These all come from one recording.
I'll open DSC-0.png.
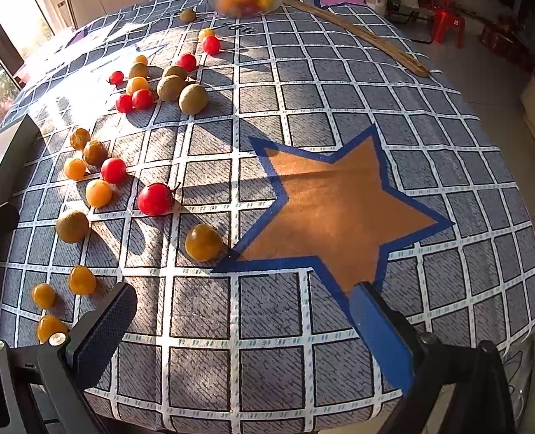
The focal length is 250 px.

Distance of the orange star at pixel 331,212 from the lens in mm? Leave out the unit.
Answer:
159
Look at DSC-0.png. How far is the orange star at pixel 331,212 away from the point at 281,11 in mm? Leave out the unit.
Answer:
363
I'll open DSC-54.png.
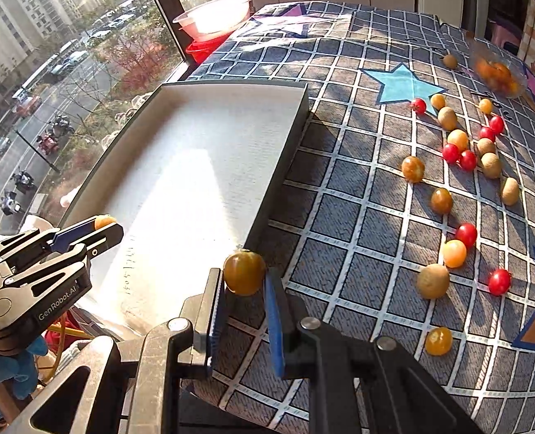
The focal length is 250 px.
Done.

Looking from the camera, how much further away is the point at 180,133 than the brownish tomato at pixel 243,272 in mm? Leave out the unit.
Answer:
175
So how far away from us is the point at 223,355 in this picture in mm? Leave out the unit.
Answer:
165
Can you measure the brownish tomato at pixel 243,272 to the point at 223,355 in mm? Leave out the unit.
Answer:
98
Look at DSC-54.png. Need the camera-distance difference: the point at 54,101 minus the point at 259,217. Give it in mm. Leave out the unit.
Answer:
549
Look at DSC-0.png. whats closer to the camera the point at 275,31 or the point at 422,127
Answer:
point at 422,127
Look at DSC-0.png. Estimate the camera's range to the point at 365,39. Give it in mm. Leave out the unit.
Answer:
257
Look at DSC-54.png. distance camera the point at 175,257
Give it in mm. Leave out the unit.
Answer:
205
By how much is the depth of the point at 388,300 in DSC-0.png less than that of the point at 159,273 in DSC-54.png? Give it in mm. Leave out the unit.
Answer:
66
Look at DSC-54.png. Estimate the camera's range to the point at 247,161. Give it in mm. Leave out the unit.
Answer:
243
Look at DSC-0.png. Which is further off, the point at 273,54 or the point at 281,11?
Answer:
point at 281,11
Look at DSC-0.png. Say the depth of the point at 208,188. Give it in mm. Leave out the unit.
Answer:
168
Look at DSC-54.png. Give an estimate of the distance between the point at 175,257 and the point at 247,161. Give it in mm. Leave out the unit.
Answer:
113
